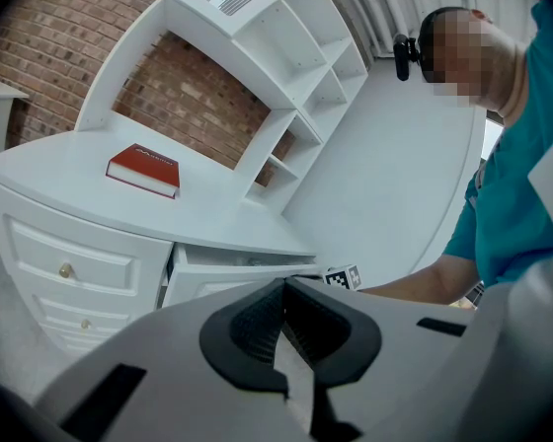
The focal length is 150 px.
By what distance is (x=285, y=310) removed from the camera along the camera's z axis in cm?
10.2

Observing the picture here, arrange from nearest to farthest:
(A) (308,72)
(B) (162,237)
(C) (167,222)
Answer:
(B) (162,237)
(C) (167,222)
(A) (308,72)

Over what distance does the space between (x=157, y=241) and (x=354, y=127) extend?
1399 millimetres

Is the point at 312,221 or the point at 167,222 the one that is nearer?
the point at 167,222

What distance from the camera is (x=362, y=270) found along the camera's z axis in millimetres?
837

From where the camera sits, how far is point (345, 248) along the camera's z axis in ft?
3.06

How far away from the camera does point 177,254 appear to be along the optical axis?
10.70 inches

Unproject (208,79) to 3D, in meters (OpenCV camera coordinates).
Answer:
(-0.349, -0.698, 0.525)

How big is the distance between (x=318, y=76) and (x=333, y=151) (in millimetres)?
646

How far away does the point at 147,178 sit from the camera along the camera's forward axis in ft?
0.88

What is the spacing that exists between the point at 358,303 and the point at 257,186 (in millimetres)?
965

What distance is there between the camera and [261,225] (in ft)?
1.78

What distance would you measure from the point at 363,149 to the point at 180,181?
1159 mm

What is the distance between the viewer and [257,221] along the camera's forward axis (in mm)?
554

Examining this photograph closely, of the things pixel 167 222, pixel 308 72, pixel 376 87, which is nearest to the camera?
pixel 167 222

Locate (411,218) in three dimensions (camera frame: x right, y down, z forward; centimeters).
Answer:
(78.7, 0.0, 69.2)

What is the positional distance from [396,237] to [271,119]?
984mm

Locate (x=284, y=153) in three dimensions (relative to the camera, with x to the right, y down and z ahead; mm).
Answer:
(58, -485, 1003)

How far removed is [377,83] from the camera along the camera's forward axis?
878 mm

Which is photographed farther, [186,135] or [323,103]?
[323,103]

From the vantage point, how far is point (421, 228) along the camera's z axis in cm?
64.8

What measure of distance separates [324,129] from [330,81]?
0.29m

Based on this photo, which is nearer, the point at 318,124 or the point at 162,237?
the point at 162,237
